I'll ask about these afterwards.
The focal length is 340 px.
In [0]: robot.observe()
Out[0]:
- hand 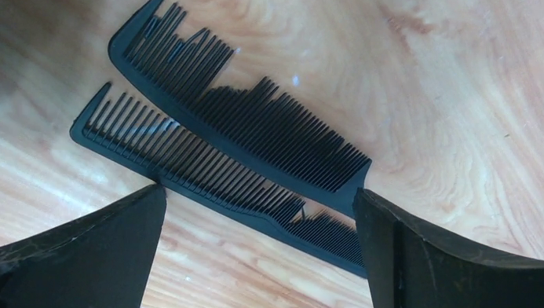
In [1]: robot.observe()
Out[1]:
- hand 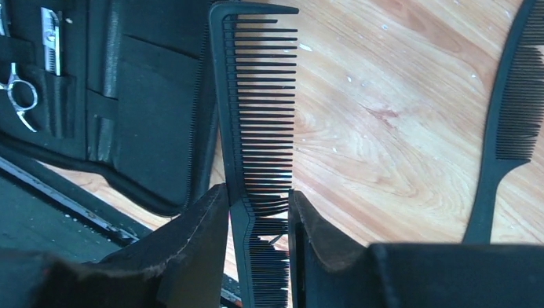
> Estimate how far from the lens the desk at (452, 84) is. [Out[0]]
Depth: 139mm.
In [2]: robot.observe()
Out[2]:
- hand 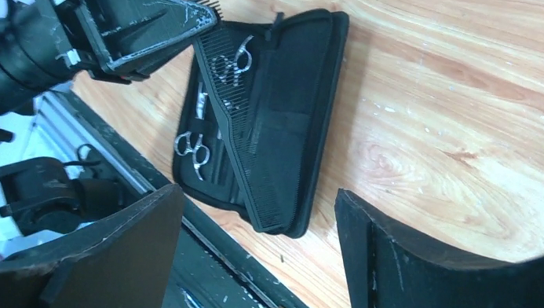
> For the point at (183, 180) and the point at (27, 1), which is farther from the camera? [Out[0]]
The point at (183, 180) is the farther one.
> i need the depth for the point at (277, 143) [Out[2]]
Approximately 350mm.
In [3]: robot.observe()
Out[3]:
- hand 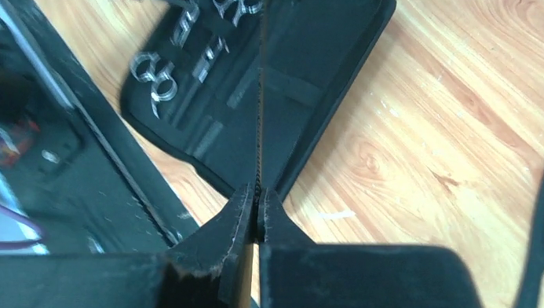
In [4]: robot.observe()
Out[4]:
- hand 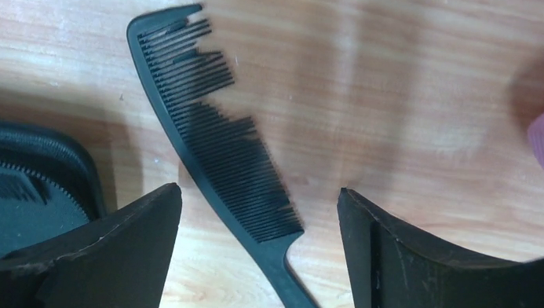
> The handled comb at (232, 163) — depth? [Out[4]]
Close to 145mm.
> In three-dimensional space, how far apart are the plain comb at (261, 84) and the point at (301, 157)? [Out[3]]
Approximately 82mm.
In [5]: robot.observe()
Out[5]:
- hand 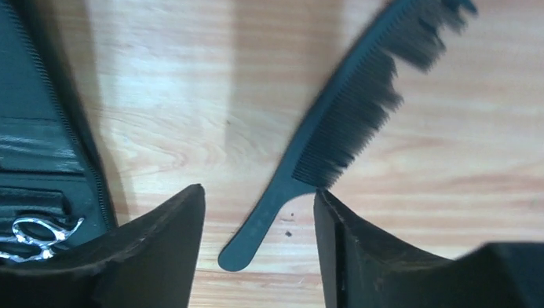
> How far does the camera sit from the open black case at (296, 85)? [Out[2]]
Roughly 339mm from the viewpoint.
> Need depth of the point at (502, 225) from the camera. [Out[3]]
279mm.
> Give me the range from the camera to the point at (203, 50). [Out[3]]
The depth is 339mm.
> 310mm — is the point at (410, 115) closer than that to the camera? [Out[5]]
yes
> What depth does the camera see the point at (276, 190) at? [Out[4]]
Depth: 152mm.
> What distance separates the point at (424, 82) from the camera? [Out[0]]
Close to 137mm.
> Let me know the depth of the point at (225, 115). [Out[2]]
About 250mm from the camera.
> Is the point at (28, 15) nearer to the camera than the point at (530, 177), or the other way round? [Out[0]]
It's the point at (28, 15).
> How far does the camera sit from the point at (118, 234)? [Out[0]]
105mm.
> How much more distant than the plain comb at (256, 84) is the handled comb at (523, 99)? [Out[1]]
Looks like 106mm.
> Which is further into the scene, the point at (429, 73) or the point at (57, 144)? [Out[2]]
The point at (57, 144) sits farther back.
